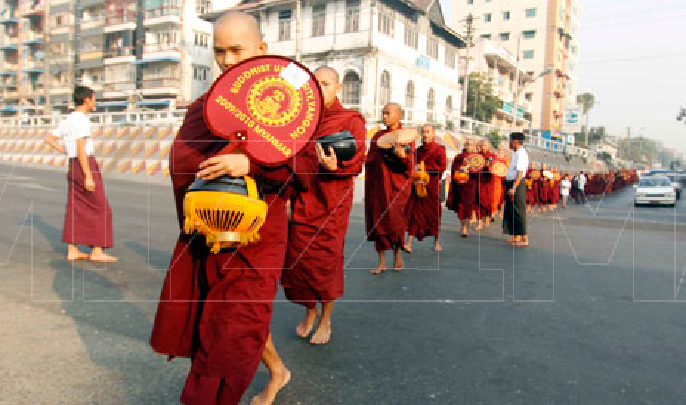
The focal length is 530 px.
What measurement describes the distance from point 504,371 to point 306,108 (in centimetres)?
185

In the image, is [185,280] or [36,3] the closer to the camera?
[185,280]

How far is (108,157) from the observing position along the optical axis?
26.2 m

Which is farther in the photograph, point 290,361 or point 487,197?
point 487,197

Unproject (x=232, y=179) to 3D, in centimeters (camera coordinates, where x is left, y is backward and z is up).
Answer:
(40, -196, 8)

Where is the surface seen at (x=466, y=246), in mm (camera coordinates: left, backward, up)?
(-1872, -7970, -662)

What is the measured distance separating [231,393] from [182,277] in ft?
1.69

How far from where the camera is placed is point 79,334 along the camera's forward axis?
11.3 feet

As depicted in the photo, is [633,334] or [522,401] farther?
[633,334]

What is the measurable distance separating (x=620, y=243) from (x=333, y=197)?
6.97 m

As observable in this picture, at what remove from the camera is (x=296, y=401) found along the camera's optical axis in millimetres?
2572

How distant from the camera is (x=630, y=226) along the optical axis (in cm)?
1157

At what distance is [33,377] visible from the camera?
2792 millimetres

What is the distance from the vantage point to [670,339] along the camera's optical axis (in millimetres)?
3541

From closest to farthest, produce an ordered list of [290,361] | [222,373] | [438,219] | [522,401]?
1. [222,373]
2. [522,401]
3. [290,361]
4. [438,219]

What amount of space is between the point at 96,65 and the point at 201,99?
47.7 metres

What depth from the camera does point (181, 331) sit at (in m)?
2.12

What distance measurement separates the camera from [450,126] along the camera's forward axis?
27.3 meters

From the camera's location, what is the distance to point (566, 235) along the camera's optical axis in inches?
385

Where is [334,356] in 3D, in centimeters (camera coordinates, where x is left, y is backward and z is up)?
(5, -317, -93)

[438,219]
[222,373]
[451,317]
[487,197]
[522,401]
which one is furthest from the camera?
[487,197]

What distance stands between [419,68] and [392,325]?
30.6 meters

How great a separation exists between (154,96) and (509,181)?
37019mm
